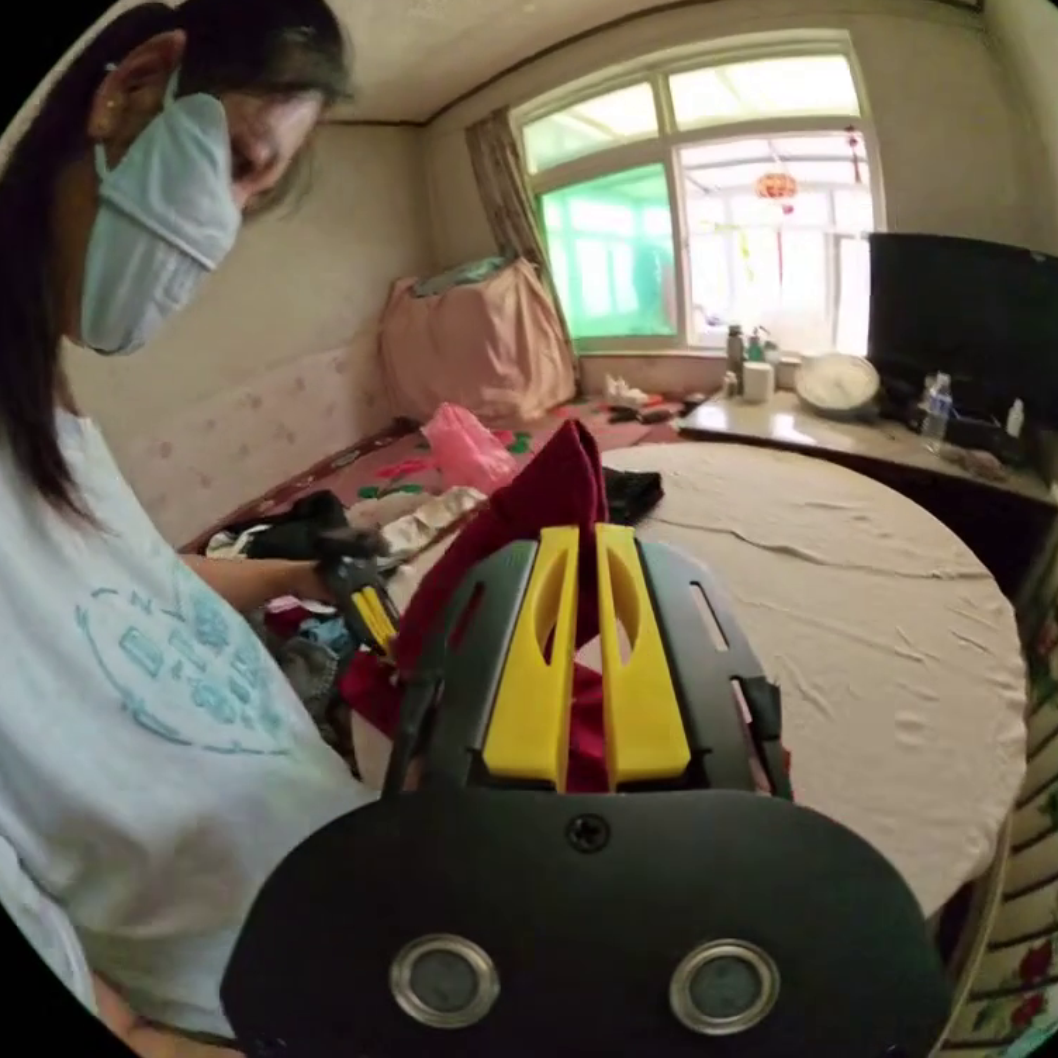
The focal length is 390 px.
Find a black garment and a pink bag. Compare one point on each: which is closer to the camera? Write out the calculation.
Black garment: pixel (633, 500), depth ≈ 78.2 cm
Pink bag: pixel (464, 452), depth ≈ 114.6 cm
Depths: 78.2 < 114.6
Closer: black garment
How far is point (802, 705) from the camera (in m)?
0.416
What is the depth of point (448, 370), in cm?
188.6
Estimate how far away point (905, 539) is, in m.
0.637
